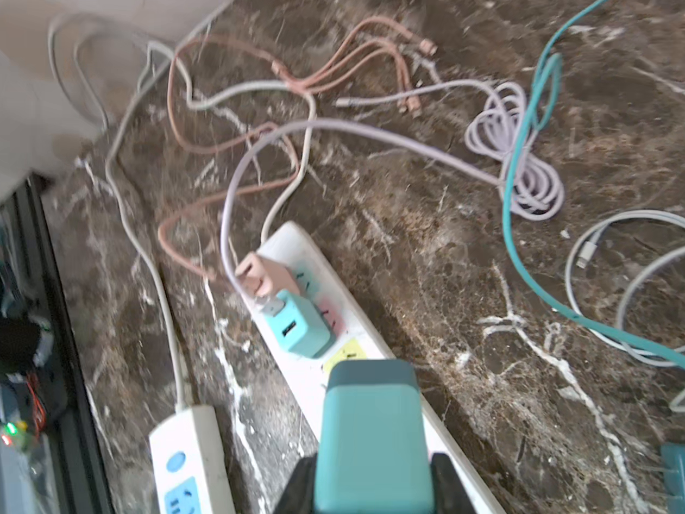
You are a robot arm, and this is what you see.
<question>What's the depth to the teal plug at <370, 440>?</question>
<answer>8.6 cm</answer>
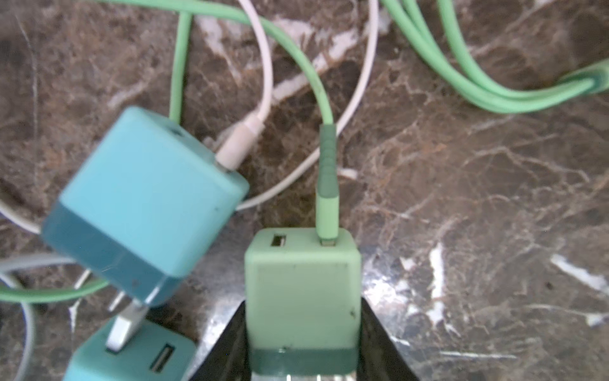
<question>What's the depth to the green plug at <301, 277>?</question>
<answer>6.9 cm</answer>
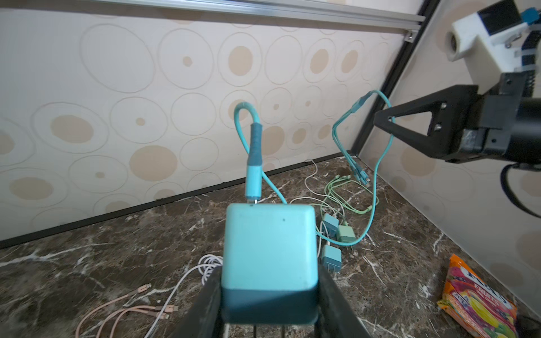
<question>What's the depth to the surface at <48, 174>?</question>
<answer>38.8 cm</answer>
